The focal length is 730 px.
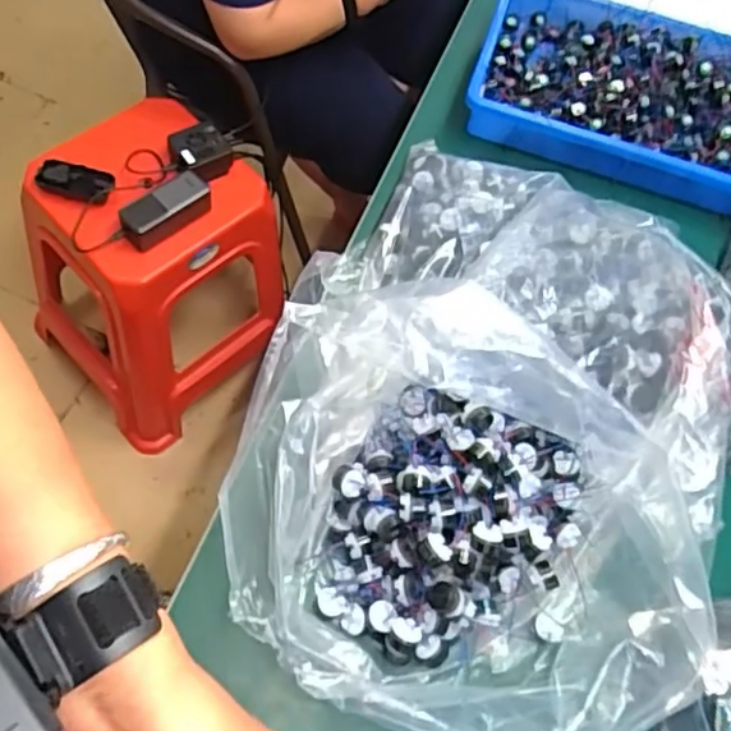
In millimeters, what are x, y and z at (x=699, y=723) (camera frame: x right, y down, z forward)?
(245, 264, 601)

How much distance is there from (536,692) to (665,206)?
1.856ft

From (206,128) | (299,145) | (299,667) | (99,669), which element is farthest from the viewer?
(299,145)

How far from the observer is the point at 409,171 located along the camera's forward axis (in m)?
0.756

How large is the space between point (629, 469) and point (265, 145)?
860 mm

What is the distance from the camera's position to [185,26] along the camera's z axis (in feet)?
3.450

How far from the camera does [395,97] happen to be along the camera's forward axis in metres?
1.196

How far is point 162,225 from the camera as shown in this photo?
1.008m

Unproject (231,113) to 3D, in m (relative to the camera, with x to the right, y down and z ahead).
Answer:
(-0.230, -0.436, 1.216)

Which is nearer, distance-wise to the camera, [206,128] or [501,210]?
[501,210]

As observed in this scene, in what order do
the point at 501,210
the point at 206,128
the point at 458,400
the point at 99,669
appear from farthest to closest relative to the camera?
the point at 206,128, the point at 501,210, the point at 458,400, the point at 99,669

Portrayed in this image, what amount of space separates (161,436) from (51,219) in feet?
1.601

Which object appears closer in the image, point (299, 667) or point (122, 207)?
point (299, 667)

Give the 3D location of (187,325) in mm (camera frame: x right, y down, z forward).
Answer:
(-394, -89, 1585)

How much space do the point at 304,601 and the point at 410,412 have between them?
17.4cm

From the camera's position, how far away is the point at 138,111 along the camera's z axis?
1107 millimetres

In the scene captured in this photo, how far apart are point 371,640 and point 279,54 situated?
33.24 inches

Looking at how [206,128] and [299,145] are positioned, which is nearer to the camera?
[206,128]

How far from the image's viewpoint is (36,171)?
40.37 inches

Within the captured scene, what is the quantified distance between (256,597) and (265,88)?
82.9 centimetres

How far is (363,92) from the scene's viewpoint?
1.164 meters

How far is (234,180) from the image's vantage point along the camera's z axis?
109.6 cm

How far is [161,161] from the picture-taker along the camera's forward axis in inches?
42.52
